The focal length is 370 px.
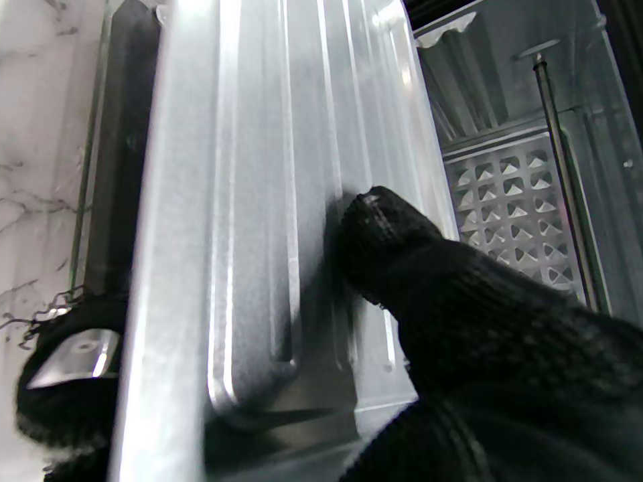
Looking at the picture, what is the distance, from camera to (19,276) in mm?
107

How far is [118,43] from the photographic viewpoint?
0.131 meters

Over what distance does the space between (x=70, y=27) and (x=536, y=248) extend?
35.7cm

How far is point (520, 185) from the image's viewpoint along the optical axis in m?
0.346

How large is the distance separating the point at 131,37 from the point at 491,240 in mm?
330

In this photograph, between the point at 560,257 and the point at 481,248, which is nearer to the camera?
the point at 560,257

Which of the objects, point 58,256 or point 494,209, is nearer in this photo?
point 58,256

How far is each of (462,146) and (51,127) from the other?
34.6 cm

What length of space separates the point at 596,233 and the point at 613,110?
0.373 ft

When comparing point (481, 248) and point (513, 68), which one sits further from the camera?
point (481, 248)

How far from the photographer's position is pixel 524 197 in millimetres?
343

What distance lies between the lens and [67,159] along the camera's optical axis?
4.96 inches

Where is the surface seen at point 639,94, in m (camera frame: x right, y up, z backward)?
(0.134, 0.062, -0.164)

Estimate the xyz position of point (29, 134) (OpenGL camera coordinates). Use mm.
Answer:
(-99, 36, -117)

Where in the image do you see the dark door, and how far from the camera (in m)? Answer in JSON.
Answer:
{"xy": [117, 146], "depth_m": 0.122}

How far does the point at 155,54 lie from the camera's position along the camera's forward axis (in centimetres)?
13.6

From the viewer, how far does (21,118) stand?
11.5 cm

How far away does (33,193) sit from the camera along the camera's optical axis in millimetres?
115
